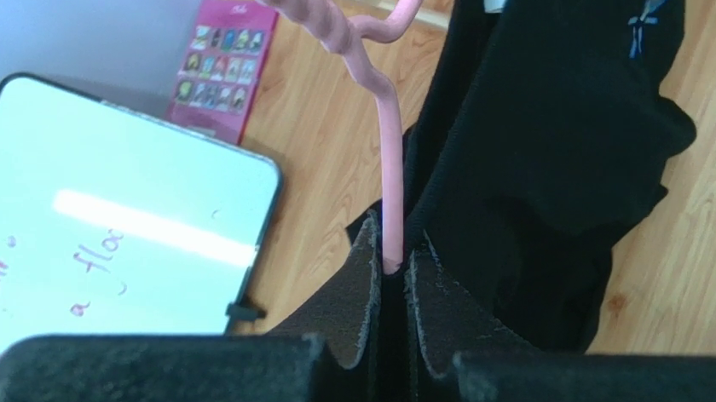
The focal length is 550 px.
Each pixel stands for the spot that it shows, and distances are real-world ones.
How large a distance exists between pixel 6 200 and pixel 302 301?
0.312m

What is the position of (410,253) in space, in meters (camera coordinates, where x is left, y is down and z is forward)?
(-0.012, 0.011, 0.122)

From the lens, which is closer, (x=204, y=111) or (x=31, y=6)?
(x=31, y=6)

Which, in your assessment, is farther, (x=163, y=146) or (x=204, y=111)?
(x=204, y=111)

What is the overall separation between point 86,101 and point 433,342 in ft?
1.934

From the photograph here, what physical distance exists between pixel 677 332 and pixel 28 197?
0.598m

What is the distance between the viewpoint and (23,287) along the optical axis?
0.579m

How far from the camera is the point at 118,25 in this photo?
2.153 feet

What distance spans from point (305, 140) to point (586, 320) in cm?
34.1

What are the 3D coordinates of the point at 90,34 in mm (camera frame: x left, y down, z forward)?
(301, -189, 636)

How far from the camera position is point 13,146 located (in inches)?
22.63

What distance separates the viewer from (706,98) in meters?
0.393

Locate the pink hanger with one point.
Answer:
(393, 169)

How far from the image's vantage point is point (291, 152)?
2.010 ft

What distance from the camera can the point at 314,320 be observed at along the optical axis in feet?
0.280

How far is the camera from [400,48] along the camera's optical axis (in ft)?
1.825

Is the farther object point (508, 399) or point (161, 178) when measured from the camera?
point (161, 178)

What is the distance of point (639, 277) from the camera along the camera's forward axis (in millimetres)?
401
